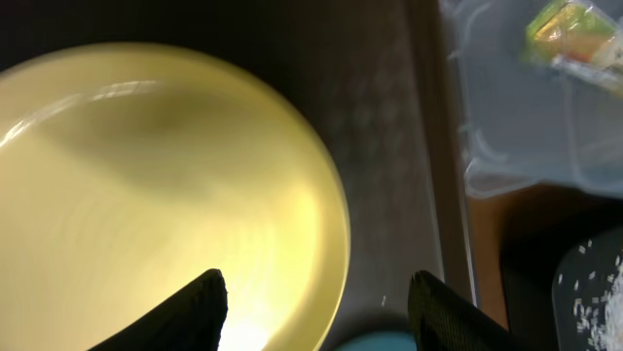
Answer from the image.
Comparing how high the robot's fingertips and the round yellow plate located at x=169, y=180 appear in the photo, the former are lower.
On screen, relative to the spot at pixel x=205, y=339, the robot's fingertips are higher.
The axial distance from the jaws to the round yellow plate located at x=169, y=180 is 6.9 cm.
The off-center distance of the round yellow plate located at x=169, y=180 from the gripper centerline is 7.1 cm left.
